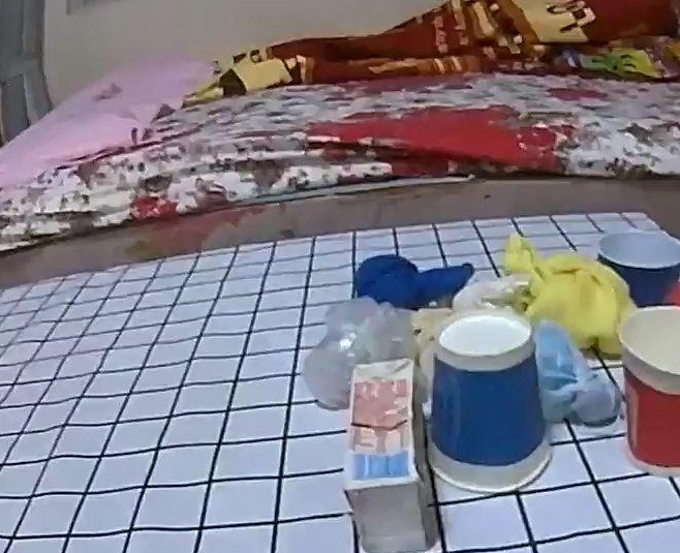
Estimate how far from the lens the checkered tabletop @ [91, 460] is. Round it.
Around 41 cm

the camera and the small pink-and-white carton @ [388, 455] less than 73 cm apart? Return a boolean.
True

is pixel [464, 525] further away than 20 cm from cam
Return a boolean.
True

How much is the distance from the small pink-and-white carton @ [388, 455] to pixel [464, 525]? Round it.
Around 6 cm

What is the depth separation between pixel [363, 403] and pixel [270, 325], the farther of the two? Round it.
Around 21 cm

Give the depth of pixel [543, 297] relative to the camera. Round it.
Around 44 cm

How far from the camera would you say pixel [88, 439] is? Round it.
Around 43 cm

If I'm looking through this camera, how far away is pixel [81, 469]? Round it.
Around 40 cm

